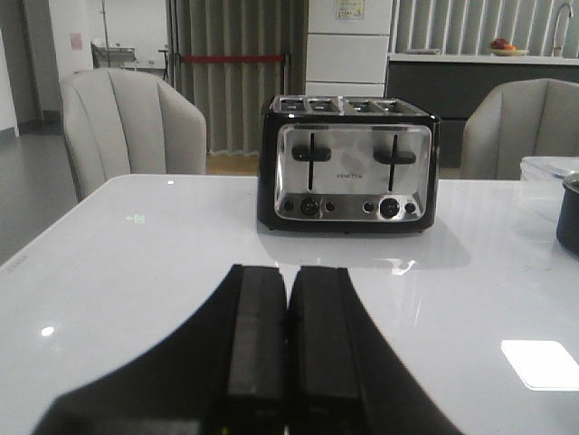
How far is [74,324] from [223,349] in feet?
1.39

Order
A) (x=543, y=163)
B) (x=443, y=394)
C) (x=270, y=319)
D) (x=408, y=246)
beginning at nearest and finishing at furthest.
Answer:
(x=270, y=319)
(x=443, y=394)
(x=408, y=246)
(x=543, y=163)

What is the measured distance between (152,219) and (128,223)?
0.04 meters

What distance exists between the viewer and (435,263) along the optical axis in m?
0.58

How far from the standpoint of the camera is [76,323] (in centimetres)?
44.0

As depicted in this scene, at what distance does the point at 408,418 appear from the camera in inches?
2.61

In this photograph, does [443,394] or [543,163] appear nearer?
[443,394]

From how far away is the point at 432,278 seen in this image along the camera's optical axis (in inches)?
21.31

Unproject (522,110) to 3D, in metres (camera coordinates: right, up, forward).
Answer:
(0.883, 0.331, 1.701)

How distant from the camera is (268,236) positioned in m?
0.65

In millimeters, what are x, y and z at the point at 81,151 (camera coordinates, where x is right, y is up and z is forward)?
(-659, 144, 1412)

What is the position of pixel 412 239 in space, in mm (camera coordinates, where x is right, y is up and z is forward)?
(178, -61, 645)

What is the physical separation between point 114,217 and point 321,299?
2.186ft

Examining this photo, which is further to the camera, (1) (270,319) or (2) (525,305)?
(2) (525,305)

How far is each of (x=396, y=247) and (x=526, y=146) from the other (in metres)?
1.36

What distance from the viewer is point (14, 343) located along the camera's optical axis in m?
0.41

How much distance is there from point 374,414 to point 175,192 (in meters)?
0.79

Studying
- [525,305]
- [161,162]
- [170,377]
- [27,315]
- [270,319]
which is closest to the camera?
[170,377]

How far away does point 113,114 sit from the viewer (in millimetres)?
1558

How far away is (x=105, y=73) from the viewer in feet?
5.12

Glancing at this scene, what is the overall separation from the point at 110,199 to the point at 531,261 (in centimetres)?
66.2

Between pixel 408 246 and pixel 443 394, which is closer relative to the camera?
pixel 443 394

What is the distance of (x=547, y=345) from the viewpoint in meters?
0.42
